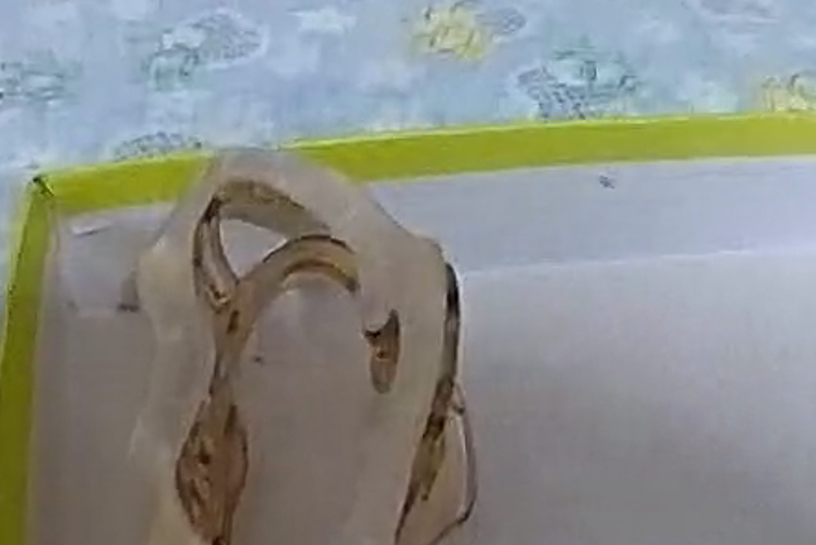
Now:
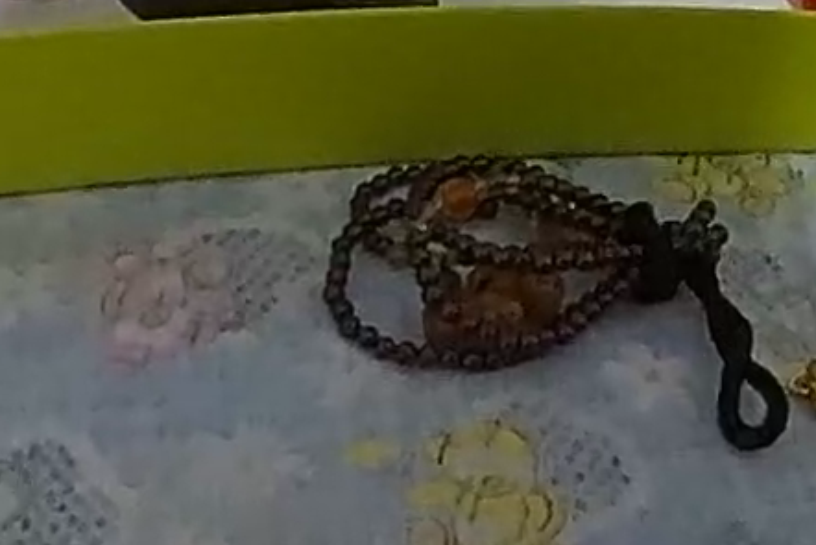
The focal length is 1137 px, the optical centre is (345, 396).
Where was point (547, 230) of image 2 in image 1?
out of view
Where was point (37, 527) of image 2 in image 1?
out of view
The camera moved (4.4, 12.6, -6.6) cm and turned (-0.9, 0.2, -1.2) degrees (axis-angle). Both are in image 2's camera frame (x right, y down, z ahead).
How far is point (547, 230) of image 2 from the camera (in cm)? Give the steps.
Match in image 1: out of view, so can't triangulate
Estimated depth ≈ 17.9 cm
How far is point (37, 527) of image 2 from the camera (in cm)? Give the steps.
Match in image 1: out of view, so can't triangulate
Estimated depth ≈ 14.6 cm
